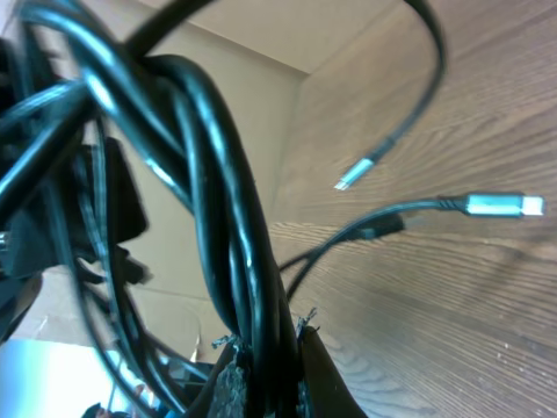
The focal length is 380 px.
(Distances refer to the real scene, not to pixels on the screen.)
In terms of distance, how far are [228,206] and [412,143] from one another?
43.9 cm

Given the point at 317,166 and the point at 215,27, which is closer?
the point at 317,166

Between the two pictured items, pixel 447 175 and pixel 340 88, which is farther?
pixel 340 88

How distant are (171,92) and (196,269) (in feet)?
2.901

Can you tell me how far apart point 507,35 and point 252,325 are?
1.361 feet

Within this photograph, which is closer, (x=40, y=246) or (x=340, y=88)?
(x=40, y=246)

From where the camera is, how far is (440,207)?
1.267 ft

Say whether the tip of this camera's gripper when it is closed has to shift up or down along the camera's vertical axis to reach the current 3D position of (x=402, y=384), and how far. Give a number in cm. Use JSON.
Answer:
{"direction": "down", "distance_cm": 15.1}

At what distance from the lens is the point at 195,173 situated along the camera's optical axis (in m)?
0.077

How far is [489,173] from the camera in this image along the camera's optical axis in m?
0.347

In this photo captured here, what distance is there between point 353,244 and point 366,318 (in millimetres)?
113

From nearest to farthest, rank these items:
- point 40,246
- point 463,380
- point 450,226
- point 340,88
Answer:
1. point 40,246
2. point 463,380
3. point 450,226
4. point 340,88

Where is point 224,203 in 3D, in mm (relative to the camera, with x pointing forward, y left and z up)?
(79, 11, 1)

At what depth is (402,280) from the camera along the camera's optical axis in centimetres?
42.9

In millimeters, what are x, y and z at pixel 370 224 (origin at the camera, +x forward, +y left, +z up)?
(510, -126, -21)

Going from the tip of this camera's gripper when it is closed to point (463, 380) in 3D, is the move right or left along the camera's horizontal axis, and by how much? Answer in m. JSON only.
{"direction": "right", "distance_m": 0.159}

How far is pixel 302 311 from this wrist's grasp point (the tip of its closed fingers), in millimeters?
587

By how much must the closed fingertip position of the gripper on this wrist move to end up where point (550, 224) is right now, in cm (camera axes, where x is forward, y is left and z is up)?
(18.6, -20.6, 2.3)

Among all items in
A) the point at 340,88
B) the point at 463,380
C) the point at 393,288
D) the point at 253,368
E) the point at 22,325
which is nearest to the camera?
the point at 253,368

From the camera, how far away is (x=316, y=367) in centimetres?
7.0

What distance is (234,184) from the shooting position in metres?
0.077

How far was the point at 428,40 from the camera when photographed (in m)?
0.489

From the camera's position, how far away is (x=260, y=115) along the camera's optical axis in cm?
99.5

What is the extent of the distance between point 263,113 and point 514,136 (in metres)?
0.738

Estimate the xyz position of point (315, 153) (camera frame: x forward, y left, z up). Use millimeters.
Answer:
(786, -77, 115)

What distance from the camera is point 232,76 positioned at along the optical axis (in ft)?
3.188

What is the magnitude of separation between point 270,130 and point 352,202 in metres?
0.484
